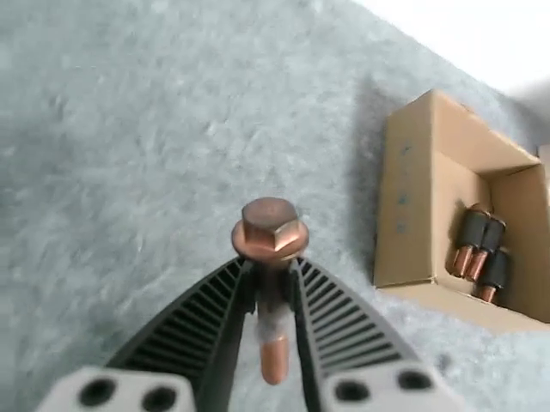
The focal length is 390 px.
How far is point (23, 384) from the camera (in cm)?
16.1
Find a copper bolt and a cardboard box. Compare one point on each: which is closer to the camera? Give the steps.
Copper bolt: at (270, 235), depth ~ 10.5 cm
Cardboard box: at (448, 163), depth ~ 37.0 cm
Depths: 10.5 < 37.0
Closer to the camera: copper bolt
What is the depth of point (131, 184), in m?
0.208
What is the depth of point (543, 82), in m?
0.444
